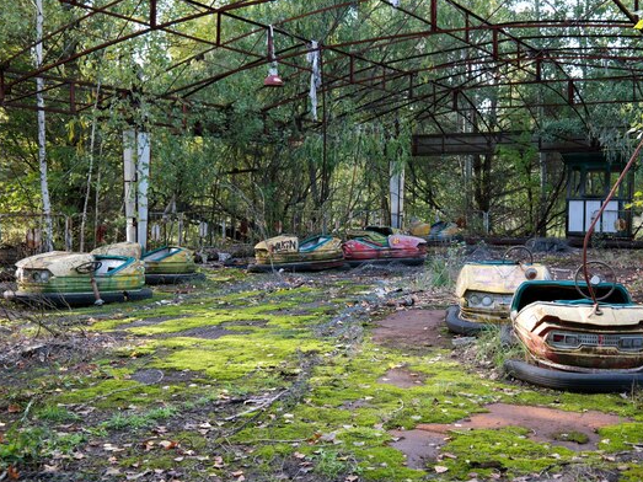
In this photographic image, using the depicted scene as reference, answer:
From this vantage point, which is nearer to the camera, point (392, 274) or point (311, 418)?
point (311, 418)

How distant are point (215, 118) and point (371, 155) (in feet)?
11.6

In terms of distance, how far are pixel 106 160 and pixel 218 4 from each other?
7.14 m

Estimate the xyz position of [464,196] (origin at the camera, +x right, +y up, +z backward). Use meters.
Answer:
(4.27, 1.34, -21.15)

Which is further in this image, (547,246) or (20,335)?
(547,246)

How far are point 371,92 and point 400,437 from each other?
48.8 ft

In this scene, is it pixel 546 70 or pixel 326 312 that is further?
pixel 546 70

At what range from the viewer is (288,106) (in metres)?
15.1

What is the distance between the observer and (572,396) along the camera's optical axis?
4.01 metres

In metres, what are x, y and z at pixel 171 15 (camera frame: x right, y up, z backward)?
(-3.68, 5.53, -17.47)

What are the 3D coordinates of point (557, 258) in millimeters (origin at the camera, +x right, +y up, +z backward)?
(4519, -341, -13498)

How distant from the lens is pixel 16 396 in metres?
3.89

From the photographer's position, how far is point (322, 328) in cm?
637

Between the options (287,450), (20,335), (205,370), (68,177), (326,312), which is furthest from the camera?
(68,177)

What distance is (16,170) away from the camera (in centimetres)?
1557

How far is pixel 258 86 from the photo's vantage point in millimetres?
14458

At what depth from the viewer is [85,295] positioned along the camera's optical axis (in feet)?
26.1

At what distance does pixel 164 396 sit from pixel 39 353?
1.50 meters

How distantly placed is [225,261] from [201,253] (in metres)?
0.59

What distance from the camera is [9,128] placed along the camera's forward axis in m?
14.5

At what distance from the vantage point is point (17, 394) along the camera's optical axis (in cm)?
394

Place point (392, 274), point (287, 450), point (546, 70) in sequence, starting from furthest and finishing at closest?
point (546, 70) → point (392, 274) → point (287, 450)

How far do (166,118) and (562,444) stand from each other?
10311 mm
